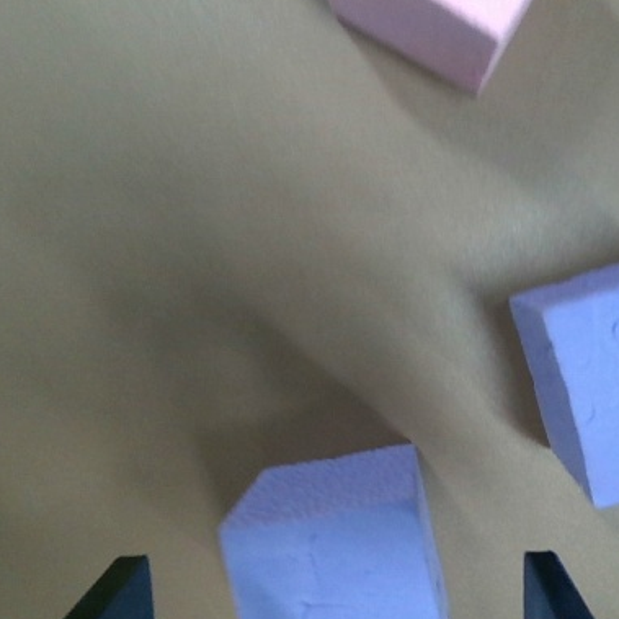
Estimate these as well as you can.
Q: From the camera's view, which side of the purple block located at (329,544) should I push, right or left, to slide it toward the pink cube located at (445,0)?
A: left
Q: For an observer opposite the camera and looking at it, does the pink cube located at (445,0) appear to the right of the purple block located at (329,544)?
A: no
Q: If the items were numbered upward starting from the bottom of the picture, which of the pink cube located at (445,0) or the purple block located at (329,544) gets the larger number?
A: the pink cube
